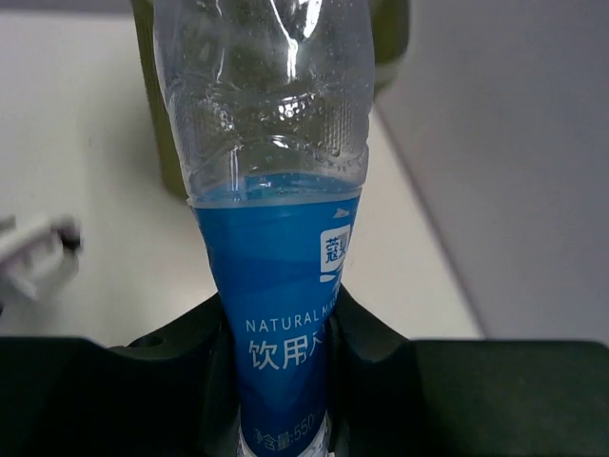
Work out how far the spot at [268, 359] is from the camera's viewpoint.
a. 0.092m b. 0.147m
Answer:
a. 0.092m
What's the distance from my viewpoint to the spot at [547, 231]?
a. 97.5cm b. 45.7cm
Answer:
b. 45.7cm
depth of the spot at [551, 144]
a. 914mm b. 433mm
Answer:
b. 433mm
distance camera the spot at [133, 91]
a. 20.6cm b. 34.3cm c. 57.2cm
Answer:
c. 57.2cm
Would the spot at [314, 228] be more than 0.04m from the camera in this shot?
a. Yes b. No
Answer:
a. Yes
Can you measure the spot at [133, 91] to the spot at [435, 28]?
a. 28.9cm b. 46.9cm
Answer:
b. 46.9cm
